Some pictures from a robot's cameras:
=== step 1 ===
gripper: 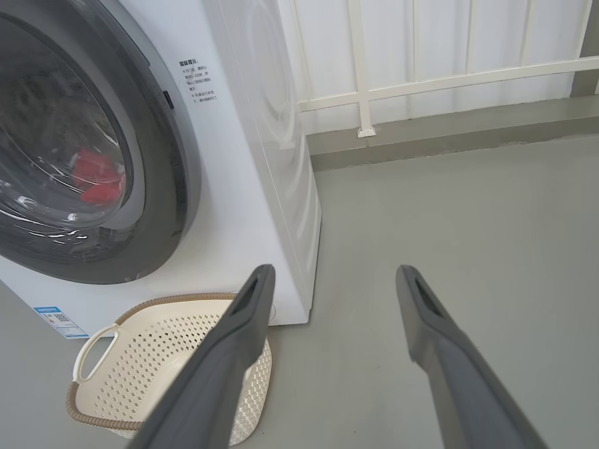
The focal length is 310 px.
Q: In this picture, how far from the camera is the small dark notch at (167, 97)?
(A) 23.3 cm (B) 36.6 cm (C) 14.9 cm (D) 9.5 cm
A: (B) 36.6 cm
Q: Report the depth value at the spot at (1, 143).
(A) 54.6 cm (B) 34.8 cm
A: (A) 54.6 cm
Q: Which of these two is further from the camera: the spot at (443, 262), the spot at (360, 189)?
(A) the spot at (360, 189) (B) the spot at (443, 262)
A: (A) the spot at (360, 189)
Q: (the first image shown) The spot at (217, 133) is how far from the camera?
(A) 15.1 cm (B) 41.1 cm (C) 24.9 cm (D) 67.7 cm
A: (B) 41.1 cm
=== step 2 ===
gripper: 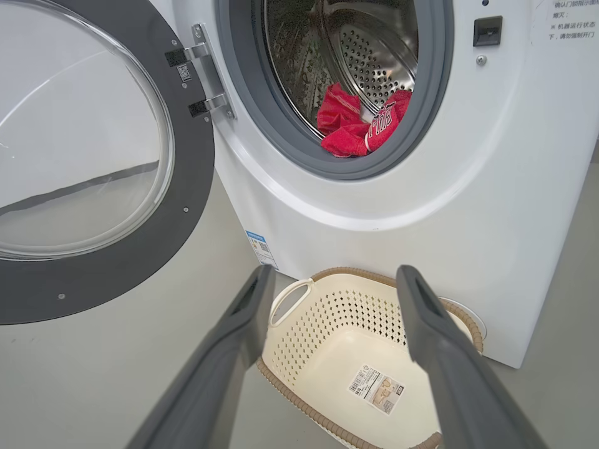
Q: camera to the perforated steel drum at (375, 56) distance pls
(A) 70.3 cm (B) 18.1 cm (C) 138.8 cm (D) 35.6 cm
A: (A) 70.3 cm
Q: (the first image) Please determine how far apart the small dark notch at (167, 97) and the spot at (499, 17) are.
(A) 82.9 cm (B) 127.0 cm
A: (B) 127.0 cm
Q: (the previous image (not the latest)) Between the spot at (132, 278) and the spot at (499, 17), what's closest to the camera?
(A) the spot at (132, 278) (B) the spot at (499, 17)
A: (A) the spot at (132, 278)
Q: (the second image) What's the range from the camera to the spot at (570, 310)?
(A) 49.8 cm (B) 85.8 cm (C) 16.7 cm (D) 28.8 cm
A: (A) 49.8 cm
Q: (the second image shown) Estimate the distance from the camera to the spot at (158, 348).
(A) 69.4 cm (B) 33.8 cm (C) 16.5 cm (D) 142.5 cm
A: (A) 69.4 cm
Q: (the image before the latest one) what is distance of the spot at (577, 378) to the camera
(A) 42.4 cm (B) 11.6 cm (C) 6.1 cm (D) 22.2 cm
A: (A) 42.4 cm
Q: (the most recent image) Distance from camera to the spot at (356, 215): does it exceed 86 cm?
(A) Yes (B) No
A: (B) No
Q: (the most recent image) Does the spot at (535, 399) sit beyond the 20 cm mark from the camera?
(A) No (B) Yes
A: (B) Yes
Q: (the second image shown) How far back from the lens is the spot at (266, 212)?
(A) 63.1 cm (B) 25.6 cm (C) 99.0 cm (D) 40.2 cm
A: (A) 63.1 cm
